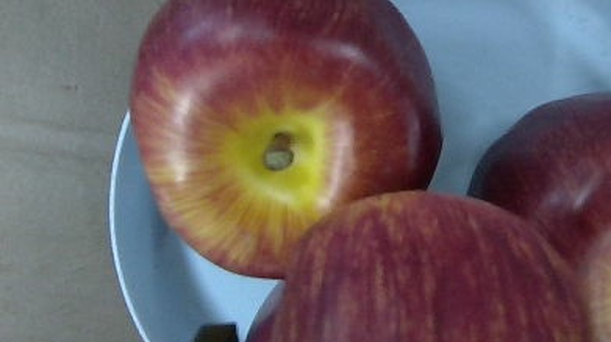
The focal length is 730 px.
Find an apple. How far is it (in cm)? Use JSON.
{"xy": [283, 102], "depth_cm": 15.7}
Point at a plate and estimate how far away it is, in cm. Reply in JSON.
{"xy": [522, 27], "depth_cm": 22.0}
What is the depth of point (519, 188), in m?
0.179
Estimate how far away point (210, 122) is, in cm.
15.7
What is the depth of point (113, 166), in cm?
21.1
